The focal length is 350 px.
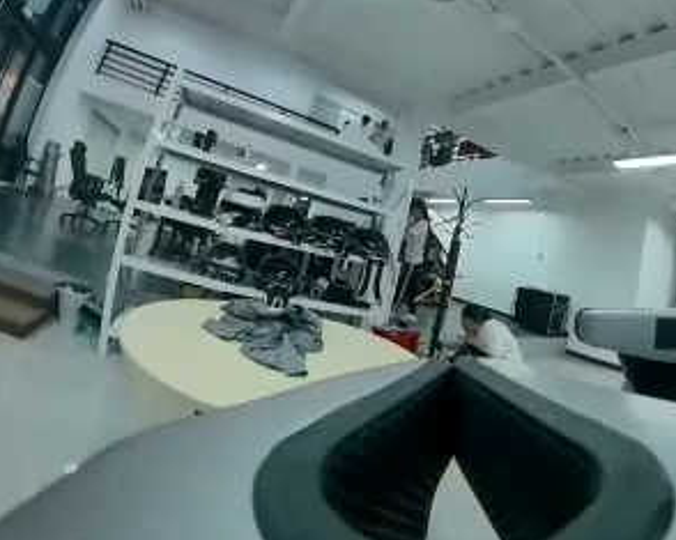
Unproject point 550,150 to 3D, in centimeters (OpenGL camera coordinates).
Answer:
(273.5, 151.4, -375.4)

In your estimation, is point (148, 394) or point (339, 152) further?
point (339, 152)

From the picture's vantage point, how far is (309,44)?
2863 mm

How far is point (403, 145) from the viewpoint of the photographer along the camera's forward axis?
3.262m

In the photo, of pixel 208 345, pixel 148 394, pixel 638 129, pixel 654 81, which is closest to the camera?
pixel 148 394

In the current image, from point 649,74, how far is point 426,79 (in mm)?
2129

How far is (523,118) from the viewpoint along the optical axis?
124.83 inches

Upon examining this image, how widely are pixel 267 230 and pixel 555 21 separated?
8.362 feet

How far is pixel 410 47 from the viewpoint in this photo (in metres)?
2.612

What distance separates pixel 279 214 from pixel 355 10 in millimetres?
1746

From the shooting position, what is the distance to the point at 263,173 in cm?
247.1

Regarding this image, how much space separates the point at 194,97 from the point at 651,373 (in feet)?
9.609

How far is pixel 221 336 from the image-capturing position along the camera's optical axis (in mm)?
1136

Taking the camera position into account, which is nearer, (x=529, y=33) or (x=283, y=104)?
(x=529, y=33)

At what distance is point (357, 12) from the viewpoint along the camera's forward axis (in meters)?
2.344

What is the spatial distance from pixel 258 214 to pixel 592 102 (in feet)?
10.147

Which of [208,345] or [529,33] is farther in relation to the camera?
[529,33]

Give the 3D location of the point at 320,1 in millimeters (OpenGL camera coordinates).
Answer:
(-264, 2122, -2338)

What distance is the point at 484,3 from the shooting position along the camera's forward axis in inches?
68.43

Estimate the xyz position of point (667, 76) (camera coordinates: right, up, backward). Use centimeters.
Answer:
(243.1, 139.3, -156.3)

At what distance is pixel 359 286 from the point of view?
2.857m

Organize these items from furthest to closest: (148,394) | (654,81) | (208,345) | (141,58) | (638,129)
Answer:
(141,58), (638,129), (654,81), (208,345), (148,394)

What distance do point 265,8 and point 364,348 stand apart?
117.49 inches
